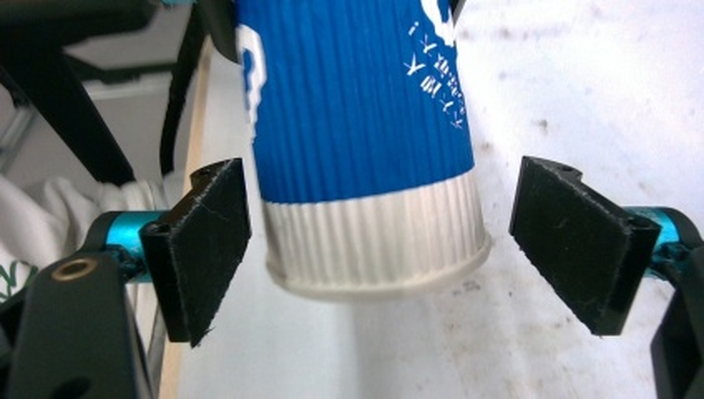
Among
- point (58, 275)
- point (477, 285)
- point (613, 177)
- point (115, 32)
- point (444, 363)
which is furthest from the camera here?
point (115, 32)

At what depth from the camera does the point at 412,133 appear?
0.093 metres

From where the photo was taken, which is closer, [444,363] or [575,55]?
[444,363]

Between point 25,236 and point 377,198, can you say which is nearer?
point 377,198

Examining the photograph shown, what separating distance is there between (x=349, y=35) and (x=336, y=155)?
2.9cm

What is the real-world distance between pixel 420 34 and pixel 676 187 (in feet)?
0.779

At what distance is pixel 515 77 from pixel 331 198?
27.1 centimetres

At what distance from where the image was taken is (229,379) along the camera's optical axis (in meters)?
0.182

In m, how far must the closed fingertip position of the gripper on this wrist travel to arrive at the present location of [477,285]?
0.116

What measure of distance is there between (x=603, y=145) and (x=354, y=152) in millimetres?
241

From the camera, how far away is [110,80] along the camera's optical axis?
4.439 ft

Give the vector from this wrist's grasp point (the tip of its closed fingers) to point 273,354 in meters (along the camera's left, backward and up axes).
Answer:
(0.050, -0.076, -0.075)

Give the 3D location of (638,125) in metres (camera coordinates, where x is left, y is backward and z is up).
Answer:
(-0.210, -0.262, 0.054)

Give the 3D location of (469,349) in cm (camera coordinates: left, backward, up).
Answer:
(-5.9, -18.3, -7.7)

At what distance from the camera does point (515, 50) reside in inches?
12.63

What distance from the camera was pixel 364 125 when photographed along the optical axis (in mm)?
91

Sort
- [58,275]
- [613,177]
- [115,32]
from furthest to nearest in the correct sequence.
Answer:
[115,32]
[613,177]
[58,275]

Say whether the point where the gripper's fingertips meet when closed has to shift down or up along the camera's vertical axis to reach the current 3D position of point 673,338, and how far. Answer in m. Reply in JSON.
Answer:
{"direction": "down", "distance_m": 0.017}

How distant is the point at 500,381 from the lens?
0.174m

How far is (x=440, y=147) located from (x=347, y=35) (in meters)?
0.037

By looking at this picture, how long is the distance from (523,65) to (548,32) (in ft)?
0.198

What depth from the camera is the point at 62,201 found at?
0.303m

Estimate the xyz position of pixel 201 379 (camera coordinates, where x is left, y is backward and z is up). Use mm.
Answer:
(77, -183, -93)

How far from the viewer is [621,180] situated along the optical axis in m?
0.235

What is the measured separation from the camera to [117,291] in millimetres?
60

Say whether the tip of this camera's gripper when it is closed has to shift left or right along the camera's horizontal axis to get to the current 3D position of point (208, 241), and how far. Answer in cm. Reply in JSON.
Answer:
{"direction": "left", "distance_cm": 4.2}

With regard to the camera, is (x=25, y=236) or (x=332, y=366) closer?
(x=332, y=366)
